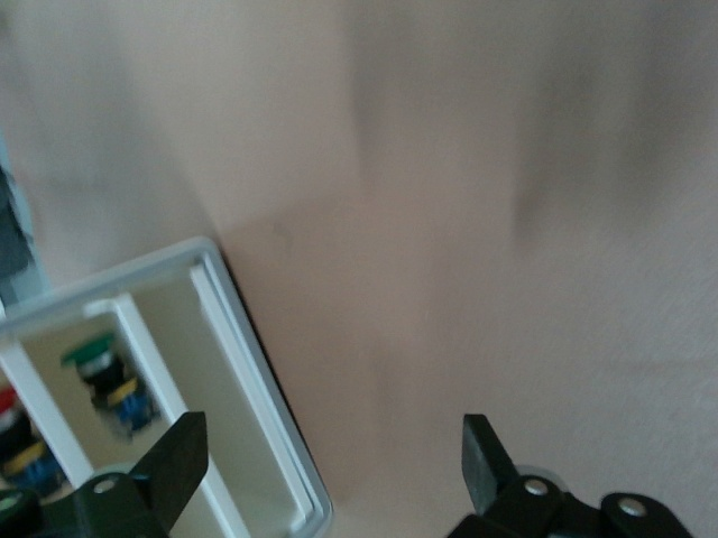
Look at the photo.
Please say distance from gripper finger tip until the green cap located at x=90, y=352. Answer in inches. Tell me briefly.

9.4 in from the fingertips.

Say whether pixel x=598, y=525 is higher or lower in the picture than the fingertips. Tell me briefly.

Pixel x=598, y=525 is lower in the picture.

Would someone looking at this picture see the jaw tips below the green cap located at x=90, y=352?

Yes.

